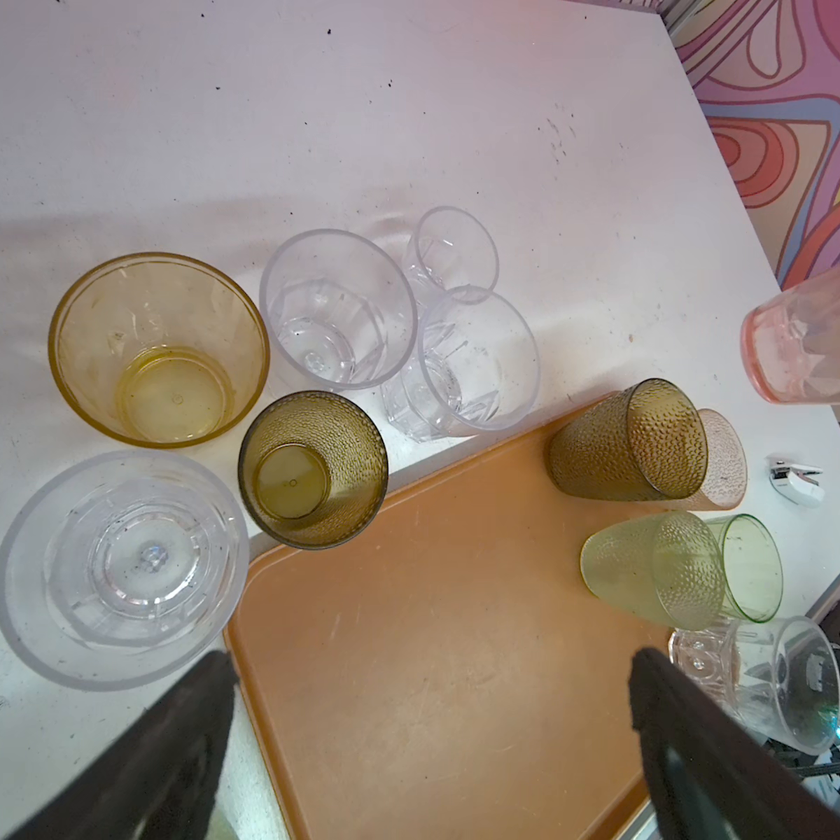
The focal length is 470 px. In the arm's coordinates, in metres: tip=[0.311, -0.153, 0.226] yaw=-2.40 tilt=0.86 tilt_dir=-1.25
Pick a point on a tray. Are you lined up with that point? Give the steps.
Tray: at (430, 652)
Where the gripper would land if it went straight down: (273, 608)
Error right in the image ≈ 0.102 m
Error up in the image ≈ -0.029 m
Image right, in the arm's axes = (cos(yaw), sin(yaw)) = (cos(-2.40), sin(-2.40)) = (-0.737, -0.675)
Image up, in the arm's axes = (-sin(yaw), cos(yaw)) = (0.675, -0.737)
Move = error right × image right + error up × image up = 0.102 × (-0.737, -0.675) + (-0.029) × (0.675, -0.737) = (-0.095, -0.047) m
New position = tip + move = (0.311, -0.153) + (-0.095, -0.047) = (0.216, -0.200) m
Length of the move = √((-0.095)² + (-0.047)²) = 0.106 m
Lined up (within 0.02 m)? 0.106 ≥ 0.02, so no
